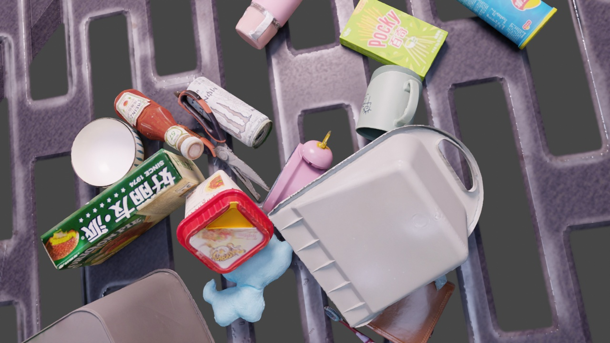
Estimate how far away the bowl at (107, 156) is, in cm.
74.3
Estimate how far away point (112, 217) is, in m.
0.67
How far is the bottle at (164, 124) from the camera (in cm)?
70.5
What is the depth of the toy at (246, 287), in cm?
69.5
